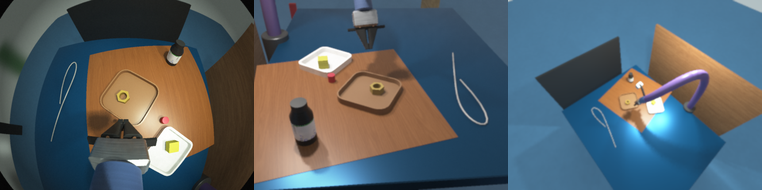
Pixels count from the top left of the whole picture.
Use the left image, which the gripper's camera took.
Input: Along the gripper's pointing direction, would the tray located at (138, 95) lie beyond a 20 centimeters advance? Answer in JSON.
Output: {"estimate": false}
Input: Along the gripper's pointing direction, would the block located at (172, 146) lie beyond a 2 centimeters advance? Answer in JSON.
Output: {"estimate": false}
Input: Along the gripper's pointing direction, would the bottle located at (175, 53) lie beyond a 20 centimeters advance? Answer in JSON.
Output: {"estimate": false}
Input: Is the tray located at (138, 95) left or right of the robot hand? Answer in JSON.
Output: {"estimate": "right"}
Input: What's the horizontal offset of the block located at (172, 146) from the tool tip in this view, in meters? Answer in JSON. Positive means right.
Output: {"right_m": 0.123}
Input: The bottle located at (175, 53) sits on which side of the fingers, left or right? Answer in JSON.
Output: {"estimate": "right"}
